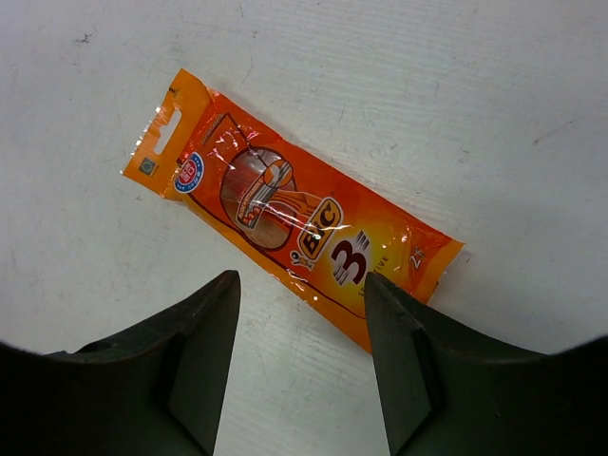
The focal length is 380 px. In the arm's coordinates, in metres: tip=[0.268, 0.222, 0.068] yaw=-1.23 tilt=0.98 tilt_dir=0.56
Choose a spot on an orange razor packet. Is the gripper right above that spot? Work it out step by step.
Orange razor packet: pixel (307, 222)
Spot straight below the gripper: (323, 269)
Error right in the picture ≈ -0.007 m
Error up in the picture ≈ 0.024 m
Picture right, in the arm's axes = (cos(yaw), sin(yaw)) = (cos(-1.23), sin(-1.23)) = (0.334, -0.942)
Picture up, in the arm's axes = (-sin(yaw), cos(yaw)) = (0.942, 0.334)
Move = error right * picture right + error up * picture up = -0.007 * (0.334, -0.942) + 0.024 * (0.942, 0.334) = (0.020, 0.015) m
New position = tip + move = (0.268, 0.222) + (0.020, 0.015) = (0.288, 0.237) m
Distance to move = sqrt(0.020^2 + 0.015^2) = 0.025 m
Lined up (within 0.02 m)? 0.025 >= 0.02, so no
